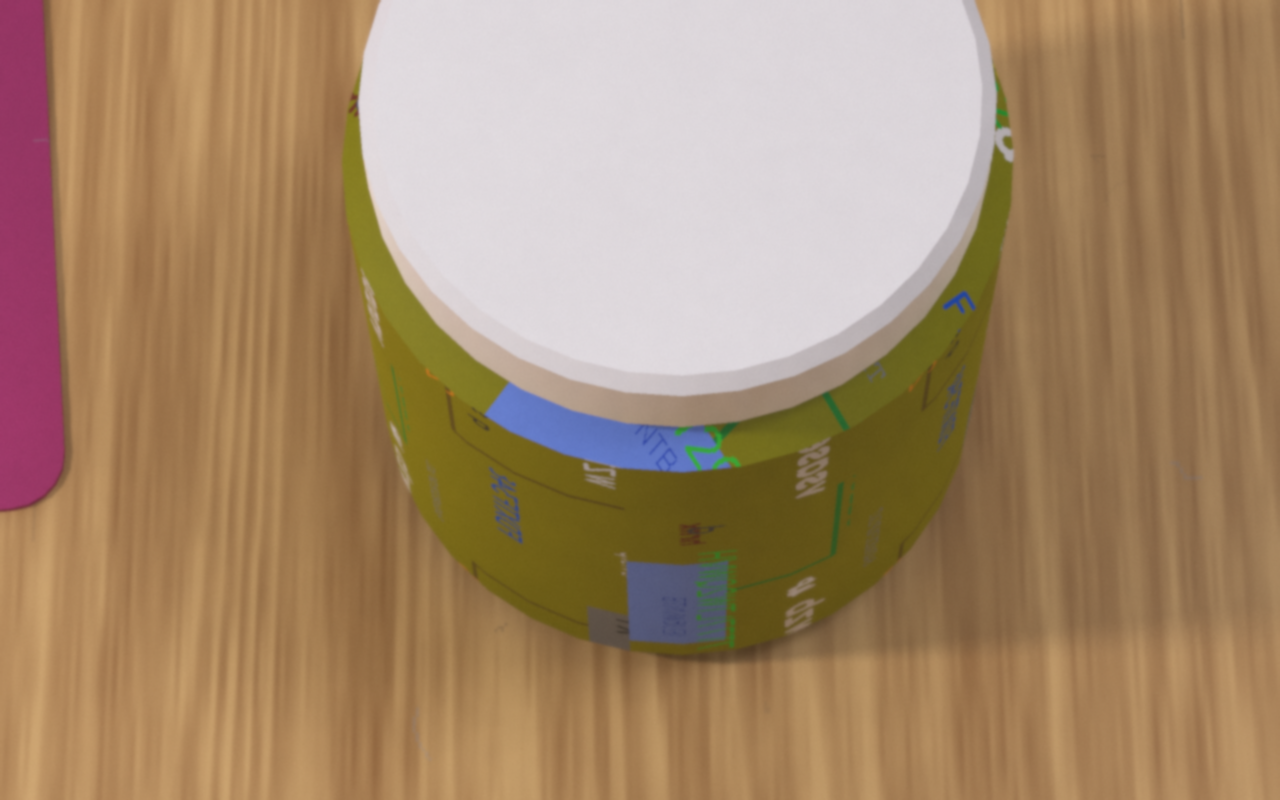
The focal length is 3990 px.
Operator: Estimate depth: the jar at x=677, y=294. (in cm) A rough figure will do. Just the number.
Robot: 50
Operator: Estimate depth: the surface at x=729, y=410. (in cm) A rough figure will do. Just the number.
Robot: 51
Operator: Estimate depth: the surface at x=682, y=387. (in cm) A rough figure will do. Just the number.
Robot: 50
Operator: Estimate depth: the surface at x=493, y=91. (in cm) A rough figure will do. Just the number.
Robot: 51
